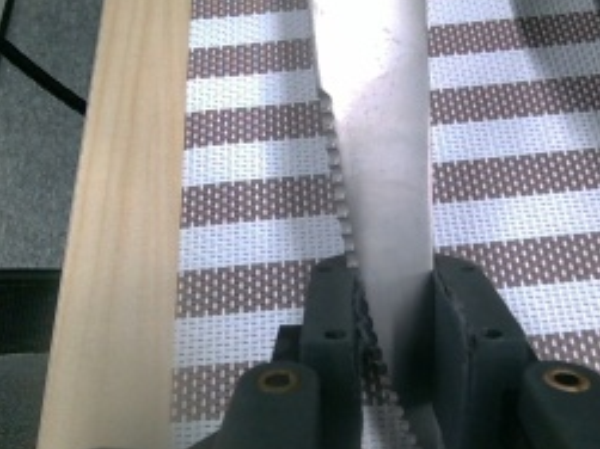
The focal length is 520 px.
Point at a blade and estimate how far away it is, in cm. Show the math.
Pixel: (369, 13)
Edges: (335, 194), (428, 189)
Apparent size = √((428 − 335)² + (194 − 189)²) = 93 px
Real size ≈ 1.6 cm
Distance = focal length × real size ÷ apparent size = 520 × 1.6 ÷ 93 = 8.9 cm
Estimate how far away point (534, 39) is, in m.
0.142
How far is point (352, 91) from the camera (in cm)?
8.7
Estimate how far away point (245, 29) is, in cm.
14.8
